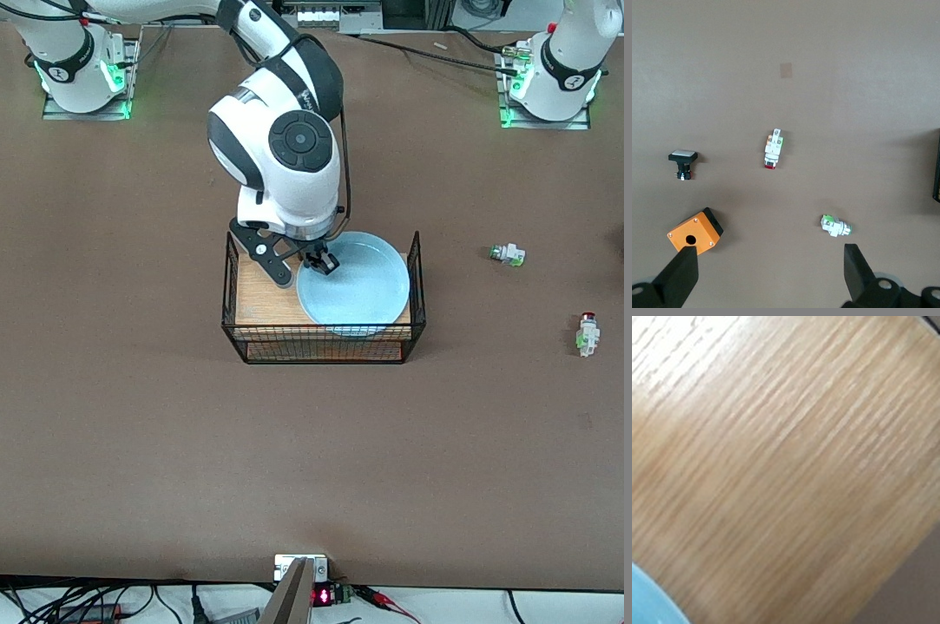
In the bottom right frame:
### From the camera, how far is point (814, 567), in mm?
~168 mm.

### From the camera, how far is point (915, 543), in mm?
~170 mm.

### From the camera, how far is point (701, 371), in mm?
~160 mm.

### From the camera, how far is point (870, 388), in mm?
~164 mm.

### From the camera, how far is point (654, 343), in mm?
~158 mm.

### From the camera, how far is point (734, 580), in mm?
~166 mm.

